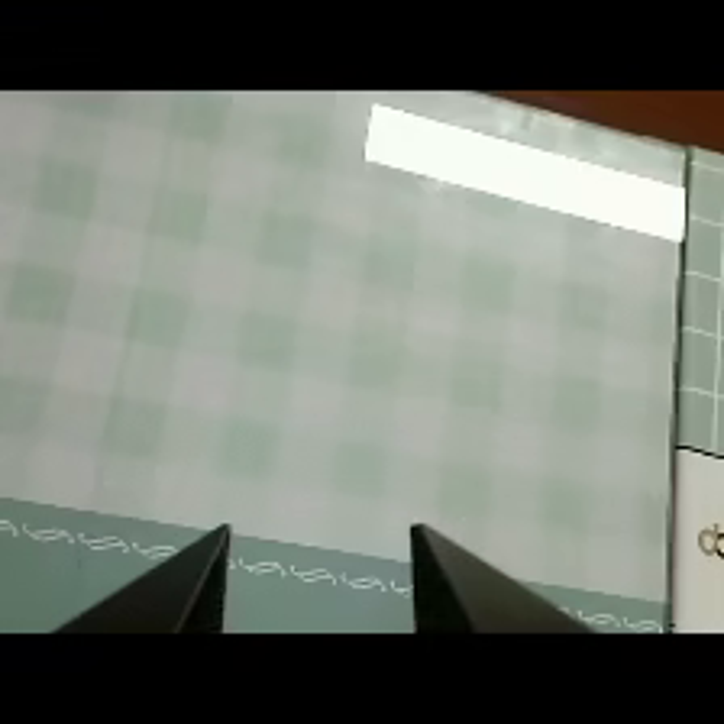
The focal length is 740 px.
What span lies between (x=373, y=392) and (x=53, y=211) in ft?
0.878

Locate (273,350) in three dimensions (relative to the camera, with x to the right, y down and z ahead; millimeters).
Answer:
(-30, -38, 547)

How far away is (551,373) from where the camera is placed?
0.587 metres

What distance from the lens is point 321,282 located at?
0.565 meters

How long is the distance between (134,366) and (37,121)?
0.197m

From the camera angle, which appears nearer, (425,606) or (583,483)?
(425,606)

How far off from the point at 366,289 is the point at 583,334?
0.182m

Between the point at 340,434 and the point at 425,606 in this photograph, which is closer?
the point at 425,606

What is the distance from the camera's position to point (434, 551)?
0.569 ft

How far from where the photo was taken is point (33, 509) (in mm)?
493

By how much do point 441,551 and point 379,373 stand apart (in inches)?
15.35

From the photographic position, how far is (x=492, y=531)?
21.56 inches

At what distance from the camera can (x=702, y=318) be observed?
0.624m

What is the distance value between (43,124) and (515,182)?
1.228 ft

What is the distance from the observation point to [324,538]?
52.4cm

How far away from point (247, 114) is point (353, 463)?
0.283m

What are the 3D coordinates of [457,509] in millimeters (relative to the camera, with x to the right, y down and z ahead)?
(105, 79, 546)

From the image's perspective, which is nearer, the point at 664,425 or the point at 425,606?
the point at 425,606

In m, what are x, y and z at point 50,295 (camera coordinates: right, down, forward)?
(-0.187, -0.076, 0.525)

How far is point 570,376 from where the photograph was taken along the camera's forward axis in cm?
58.9

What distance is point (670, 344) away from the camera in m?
0.614
